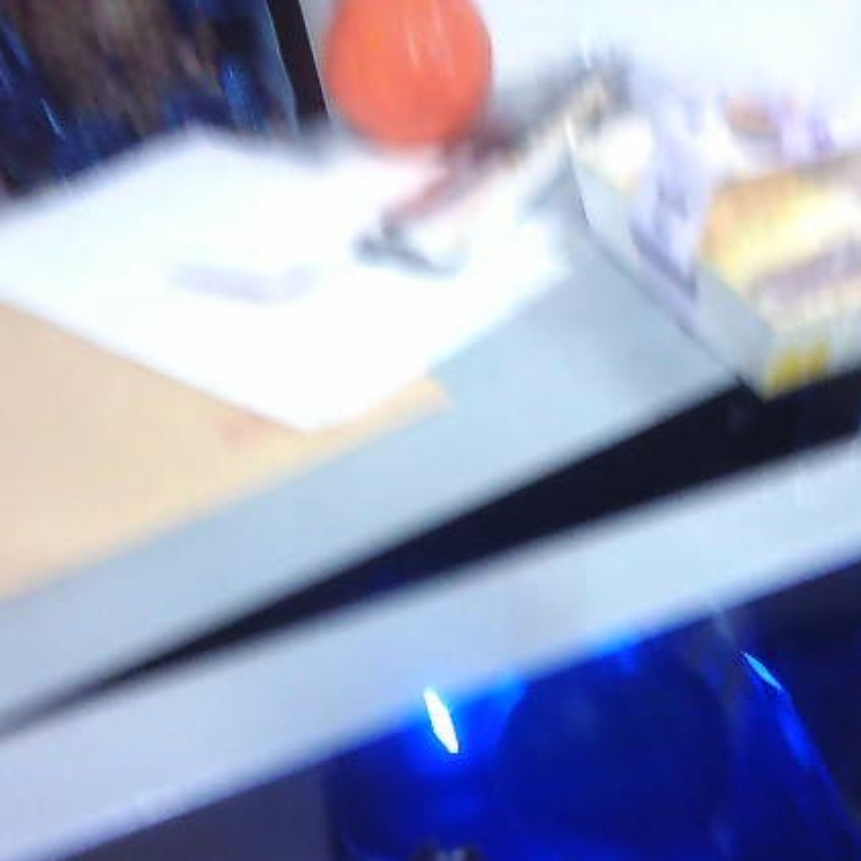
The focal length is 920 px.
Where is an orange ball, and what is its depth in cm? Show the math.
Position in the image: (404, 62)
Opposite edges: (324, 74), (493, 74)
Size in the image = 493 − 324 = 169 px
Actual size ≈ 7.5 cm
Depth = focal length × actual size ÷ size in the image = 920 × 7.5 ÷ 169 = 40.8 cm
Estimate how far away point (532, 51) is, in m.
0.68
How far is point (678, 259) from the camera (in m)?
0.31
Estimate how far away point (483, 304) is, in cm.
34.1
